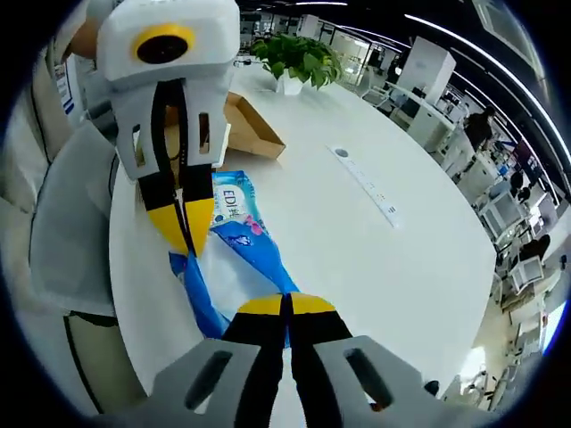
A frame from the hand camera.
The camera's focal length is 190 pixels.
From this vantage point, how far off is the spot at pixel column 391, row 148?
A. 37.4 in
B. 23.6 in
B. 23.6 in
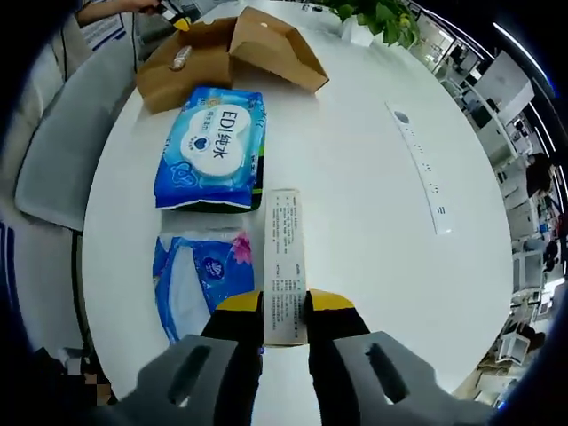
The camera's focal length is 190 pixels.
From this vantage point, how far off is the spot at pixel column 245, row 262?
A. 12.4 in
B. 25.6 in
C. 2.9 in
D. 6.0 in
D. 6.0 in
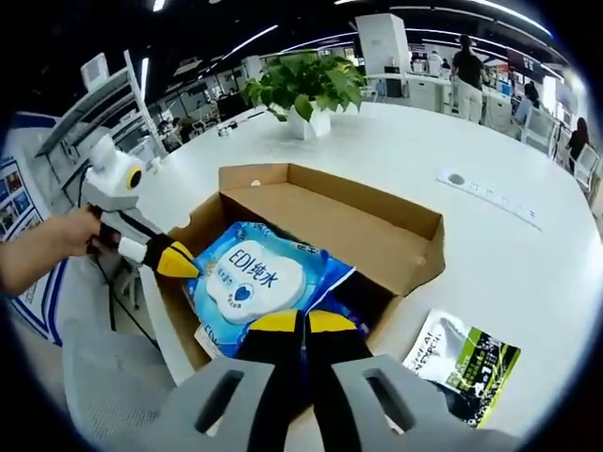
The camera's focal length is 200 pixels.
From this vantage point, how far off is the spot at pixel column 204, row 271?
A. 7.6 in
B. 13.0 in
A. 7.6 in
